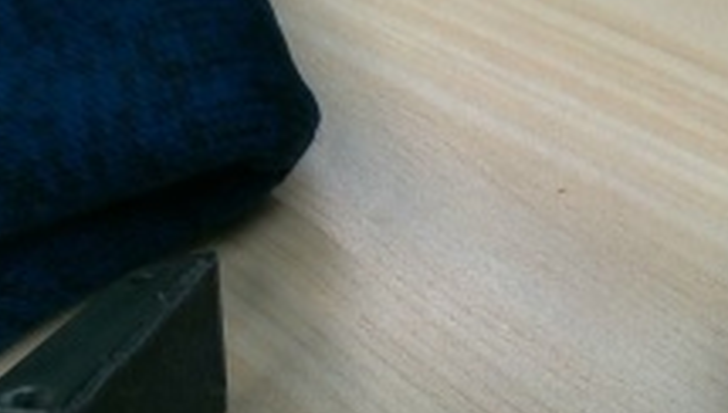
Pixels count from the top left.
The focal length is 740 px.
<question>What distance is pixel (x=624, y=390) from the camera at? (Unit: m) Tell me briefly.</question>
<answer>Approximately 0.101 meters.</answer>
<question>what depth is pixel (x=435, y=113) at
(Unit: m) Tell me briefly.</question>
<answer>0.130 meters, roughly.</answer>
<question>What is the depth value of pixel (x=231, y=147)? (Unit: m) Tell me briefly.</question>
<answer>0.101 meters, roughly.</answer>
